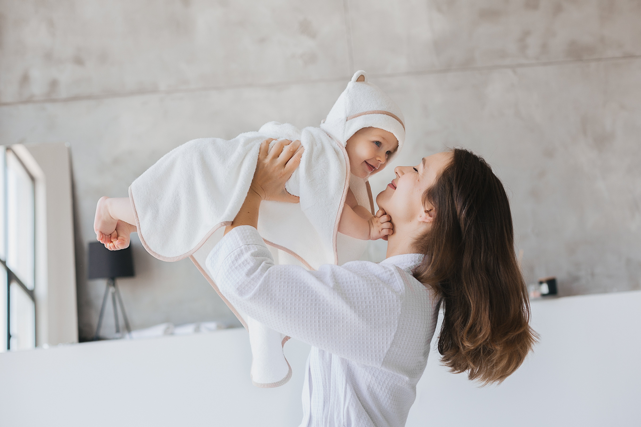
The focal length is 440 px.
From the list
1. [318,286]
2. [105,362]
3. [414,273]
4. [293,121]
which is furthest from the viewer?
[293,121]

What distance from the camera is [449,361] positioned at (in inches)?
42.8

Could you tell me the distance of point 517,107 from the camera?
2762 millimetres

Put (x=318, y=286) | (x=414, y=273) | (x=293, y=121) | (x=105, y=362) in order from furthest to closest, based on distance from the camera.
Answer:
(x=293, y=121) > (x=105, y=362) > (x=414, y=273) > (x=318, y=286)

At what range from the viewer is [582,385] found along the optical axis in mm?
1932

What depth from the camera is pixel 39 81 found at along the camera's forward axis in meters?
2.73

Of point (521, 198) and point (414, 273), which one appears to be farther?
point (521, 198)

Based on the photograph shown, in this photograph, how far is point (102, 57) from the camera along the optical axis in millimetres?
2740

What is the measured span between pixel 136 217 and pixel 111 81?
2.11 meters

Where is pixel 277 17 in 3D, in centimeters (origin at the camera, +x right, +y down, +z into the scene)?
(-27, -122, 277)

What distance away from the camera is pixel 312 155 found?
1.11 meters

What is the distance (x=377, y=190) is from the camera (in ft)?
8.35

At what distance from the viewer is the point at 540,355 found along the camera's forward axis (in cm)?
193

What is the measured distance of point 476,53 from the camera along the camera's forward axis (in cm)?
278

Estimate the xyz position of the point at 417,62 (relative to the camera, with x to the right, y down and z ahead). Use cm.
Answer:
(60, -94, 276)

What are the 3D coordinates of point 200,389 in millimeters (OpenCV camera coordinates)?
(-533, 778, 1966)

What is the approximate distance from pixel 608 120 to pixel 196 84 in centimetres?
257

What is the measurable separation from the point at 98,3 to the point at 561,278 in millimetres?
3316

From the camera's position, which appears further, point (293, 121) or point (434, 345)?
point (293, 121)

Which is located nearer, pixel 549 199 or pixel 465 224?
pixel 465 224

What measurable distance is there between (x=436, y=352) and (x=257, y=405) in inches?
32.1

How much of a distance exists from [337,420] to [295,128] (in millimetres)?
729

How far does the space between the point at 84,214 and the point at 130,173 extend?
0.36 metres
